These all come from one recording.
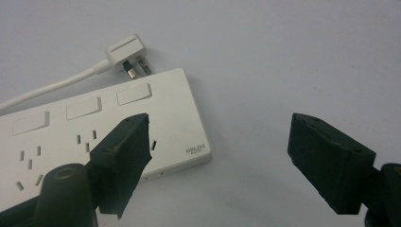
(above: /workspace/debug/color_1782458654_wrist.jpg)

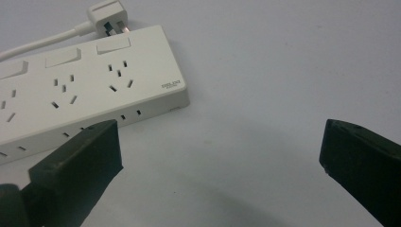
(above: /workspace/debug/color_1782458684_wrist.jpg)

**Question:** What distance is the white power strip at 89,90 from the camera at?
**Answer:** around 161 mm

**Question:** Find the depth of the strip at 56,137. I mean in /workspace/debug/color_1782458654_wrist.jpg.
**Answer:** around 165 mm

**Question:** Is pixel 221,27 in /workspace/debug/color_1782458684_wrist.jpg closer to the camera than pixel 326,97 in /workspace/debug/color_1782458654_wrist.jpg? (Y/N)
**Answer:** N

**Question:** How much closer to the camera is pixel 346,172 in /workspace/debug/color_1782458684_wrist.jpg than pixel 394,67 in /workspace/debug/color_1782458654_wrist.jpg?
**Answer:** 132 mm

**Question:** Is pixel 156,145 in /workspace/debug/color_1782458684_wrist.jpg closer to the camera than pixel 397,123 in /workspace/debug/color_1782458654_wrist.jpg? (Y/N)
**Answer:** Y

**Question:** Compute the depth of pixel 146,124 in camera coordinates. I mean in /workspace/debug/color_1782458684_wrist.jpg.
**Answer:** around 171 mm

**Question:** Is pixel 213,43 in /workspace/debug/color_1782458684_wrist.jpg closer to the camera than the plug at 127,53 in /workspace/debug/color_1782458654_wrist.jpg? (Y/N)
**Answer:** N

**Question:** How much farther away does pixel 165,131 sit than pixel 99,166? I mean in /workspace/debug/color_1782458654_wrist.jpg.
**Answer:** around 98 mm

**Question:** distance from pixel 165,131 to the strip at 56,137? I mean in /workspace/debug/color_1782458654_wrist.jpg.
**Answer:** around 88 mm

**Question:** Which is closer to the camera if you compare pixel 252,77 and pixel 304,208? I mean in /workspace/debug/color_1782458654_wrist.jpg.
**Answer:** pixel 304,208

